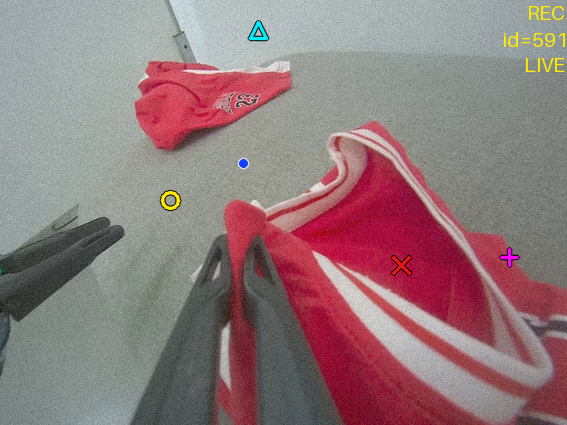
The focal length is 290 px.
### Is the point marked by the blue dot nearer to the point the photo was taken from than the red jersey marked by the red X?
No

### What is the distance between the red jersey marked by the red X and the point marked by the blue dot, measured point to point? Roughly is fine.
18 centimeters

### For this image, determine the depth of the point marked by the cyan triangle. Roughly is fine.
75 centimeters

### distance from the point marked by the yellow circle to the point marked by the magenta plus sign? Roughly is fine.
26 centimeters

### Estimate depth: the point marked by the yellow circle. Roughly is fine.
29 centimeters

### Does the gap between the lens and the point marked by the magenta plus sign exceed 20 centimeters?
No

